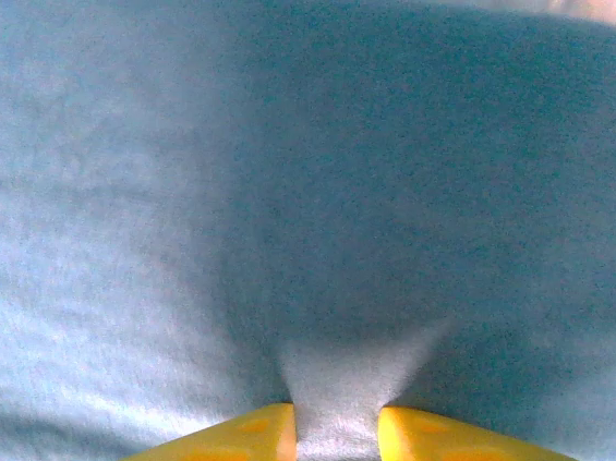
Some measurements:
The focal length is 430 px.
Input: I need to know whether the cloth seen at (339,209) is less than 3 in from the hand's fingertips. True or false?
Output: True
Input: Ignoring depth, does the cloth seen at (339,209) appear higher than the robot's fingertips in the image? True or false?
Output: True
